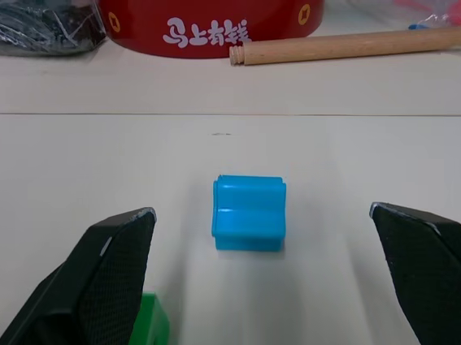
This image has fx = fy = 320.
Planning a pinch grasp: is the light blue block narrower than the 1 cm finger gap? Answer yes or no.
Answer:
no
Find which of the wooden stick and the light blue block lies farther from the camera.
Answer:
wooden stick
